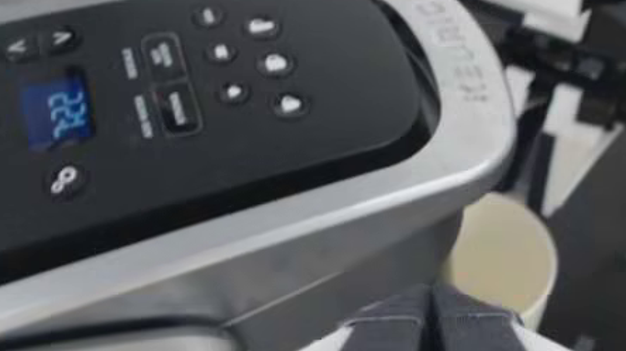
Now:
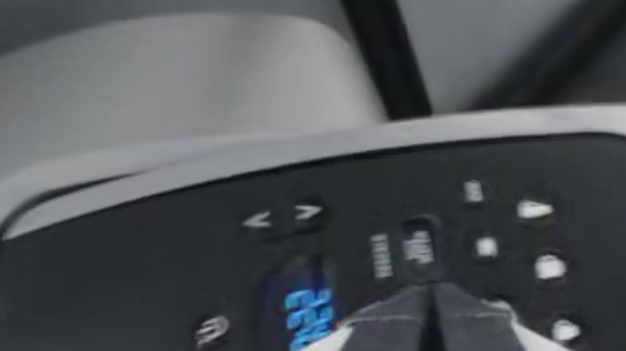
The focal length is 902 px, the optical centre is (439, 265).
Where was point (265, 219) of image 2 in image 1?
[22, 45]
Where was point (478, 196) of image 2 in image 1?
[210, 19]
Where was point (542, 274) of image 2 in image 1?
[267, 67]
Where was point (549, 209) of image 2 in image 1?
[272, 25]
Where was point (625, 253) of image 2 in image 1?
[338, 52]
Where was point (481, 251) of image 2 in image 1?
[215, 55]
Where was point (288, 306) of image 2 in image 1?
[50, 105]
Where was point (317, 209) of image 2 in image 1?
[68, 34]
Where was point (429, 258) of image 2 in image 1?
[169, 62]
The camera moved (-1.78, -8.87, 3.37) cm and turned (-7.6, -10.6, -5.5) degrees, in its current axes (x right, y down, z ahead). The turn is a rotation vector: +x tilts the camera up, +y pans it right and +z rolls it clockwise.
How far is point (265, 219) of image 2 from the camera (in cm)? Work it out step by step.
Match in image 1: (22, 45)
Lens distortion: small
With the camera's turn undone = (22, 45) rotated by (7.6, 10.6, 5.5) degrees = (225, -99)
Parallax in y = -99 - 219 = -318 px
Pixels from centre = -99 - 265 = -364 px
Depth = (focal length * move down - pixels from centre * move ahead) / parallax = (902 * (-8.87) - (-364) * 3.37) / (-318) = (-8000.74 - (-1226.68)) / (-318) = -6774.06 / (-318) = 21.3 cm
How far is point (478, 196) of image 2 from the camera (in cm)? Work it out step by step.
Match in image 1: (210, 19)
Lens distortion: small
With the camera's turn undone = (210, 19) rotated by (7.6, 10.6, 5.5) degrees = (406, -120)
Parallax in y = -120 - 196 = -316 px
Pixels from centre = -120 - 265 = -385 px
Depth = (focal length * move down - pixels from centre * move ahead) / parallax = (902 * (-8.87) - (-385) * 3.37) / (-316) = (-8000.74 - (-1297.45)) / (-316) = -6703.29 / (-316) = 21.2 cm
